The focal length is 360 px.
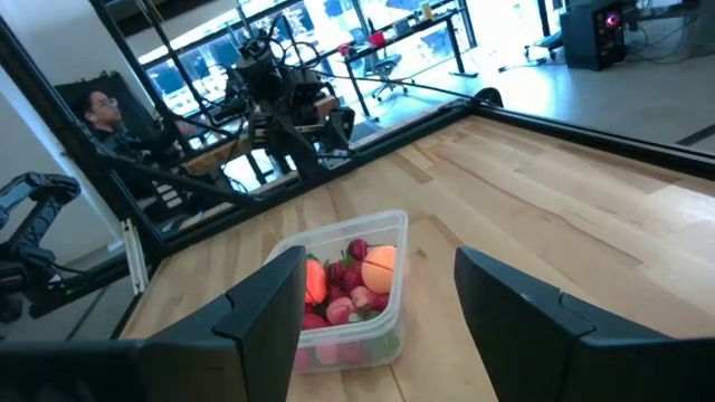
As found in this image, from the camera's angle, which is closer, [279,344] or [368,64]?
[279,344]

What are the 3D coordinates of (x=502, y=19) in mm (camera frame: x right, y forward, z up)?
(1722, 4230, 2136)

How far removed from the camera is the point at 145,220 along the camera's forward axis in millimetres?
729

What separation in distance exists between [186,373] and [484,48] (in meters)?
4.919

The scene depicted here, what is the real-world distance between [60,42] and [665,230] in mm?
4347

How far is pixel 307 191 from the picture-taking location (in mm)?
777

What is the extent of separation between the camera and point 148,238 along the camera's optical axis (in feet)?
2.410

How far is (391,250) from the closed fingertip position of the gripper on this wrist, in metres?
0.281

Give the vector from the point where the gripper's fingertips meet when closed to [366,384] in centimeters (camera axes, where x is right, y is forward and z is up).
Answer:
(-0.1, 21.1, -14.4)

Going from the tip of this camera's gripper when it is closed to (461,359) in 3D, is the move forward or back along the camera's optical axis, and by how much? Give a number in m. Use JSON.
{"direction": "forward", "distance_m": 0.206}

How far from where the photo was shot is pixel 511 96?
11.998 feet

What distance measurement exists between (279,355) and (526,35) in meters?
5.065

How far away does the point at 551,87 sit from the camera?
346.2 centimetres

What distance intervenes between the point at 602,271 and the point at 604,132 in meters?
0.260

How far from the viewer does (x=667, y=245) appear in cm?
32.1

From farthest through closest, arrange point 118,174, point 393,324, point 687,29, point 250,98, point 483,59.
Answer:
point 483,59, point 687,29, point 118,174, point 250,98, point 393,324

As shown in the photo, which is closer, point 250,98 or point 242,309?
point 242,309

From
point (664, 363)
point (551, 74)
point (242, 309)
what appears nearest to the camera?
point (664, 363)

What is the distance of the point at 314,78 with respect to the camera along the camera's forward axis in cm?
57.8

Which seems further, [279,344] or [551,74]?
[551,74]

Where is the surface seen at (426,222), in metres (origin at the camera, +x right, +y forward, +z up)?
(0.097, 0.503, -0.030)

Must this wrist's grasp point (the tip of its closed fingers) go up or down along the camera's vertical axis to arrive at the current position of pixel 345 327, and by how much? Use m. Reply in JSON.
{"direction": "down", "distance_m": 0.084}

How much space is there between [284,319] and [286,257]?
0.020m

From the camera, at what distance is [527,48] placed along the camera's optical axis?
13.646 ft

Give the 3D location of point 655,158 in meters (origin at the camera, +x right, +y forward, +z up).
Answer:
(0.351, 0.420, 0.051)

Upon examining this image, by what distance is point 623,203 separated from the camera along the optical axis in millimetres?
385
